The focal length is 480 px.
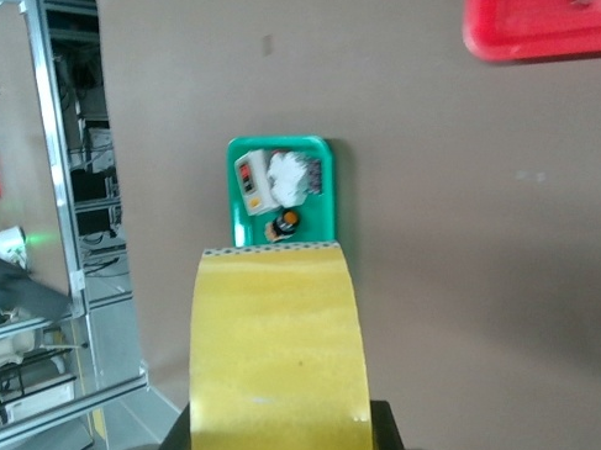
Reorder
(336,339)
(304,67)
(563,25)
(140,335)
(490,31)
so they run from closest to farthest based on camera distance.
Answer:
(336,339)
(563,25)
(490,31)
(304,67)
(140,335)

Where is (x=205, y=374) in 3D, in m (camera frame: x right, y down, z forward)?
(-0.026, 0.041, 0.131)

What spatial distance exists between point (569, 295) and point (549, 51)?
0.816 feet

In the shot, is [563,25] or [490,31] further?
[490,31]

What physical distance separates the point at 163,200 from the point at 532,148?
0.885 metres

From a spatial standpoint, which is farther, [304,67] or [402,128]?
[304,67]

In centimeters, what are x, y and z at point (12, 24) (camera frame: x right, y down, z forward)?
(-107.4, -75.1, 187.5)

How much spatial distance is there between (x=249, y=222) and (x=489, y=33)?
0.520 m

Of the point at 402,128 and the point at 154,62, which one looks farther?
the point at 154,62

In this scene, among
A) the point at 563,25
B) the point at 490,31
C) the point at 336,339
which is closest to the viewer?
the point at 336,339

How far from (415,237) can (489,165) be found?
0.139m

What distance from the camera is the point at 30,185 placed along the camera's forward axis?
2110 millimetres

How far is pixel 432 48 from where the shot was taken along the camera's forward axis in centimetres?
56.8

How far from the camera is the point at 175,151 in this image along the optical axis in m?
1.081

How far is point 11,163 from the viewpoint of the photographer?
2289mm

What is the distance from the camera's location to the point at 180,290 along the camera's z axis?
117.9 cm

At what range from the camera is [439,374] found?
0.629 m

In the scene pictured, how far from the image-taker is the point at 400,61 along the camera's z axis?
1.983 feet

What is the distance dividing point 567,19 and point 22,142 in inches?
84.86

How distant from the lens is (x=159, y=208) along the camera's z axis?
3.904 feet

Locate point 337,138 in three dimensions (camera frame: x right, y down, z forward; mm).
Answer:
(55, -126, 706)

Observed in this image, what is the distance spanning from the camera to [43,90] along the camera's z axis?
1.798m

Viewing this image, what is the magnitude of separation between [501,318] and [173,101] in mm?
809
